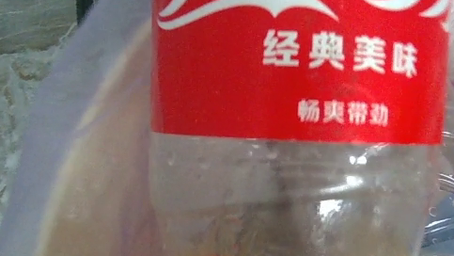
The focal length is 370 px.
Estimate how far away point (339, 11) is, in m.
0.065
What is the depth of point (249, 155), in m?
0.069
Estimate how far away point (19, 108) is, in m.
0.410
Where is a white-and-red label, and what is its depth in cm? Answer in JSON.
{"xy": [304, 33], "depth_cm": 6.4}
